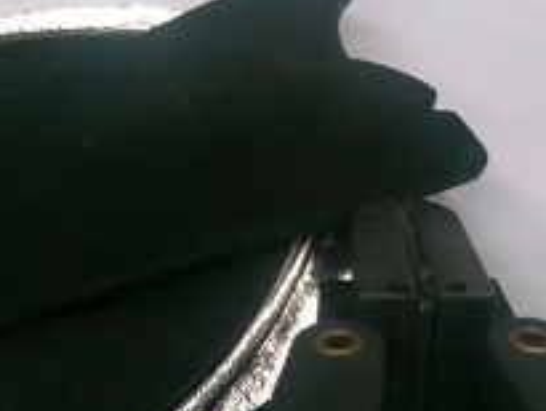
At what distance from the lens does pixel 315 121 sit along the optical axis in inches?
3.87

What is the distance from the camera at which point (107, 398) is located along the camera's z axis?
0.268 feet

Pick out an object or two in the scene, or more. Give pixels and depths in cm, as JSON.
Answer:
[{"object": "cloth", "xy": [51, 198], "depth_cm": 9.4}]

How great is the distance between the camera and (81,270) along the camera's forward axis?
89 millimetres

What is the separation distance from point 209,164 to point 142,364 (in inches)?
1.27

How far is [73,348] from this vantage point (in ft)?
0.280

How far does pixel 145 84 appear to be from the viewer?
10.4 centimetres

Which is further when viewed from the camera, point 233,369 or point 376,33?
point 376,33

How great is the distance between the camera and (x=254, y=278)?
0.089m

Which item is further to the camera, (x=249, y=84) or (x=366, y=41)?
(x=366, y=41)

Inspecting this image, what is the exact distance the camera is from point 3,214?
0.308 ft

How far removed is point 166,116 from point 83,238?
0.080ft

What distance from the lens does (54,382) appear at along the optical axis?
83 mm

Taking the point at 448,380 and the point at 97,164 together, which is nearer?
the point at 448,380

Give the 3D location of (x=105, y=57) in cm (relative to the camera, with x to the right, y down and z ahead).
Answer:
(-3.0, -2.7, 11.0)

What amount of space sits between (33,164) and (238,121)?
3.3cm

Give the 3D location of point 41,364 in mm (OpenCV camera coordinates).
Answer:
(-32, 22, 84)
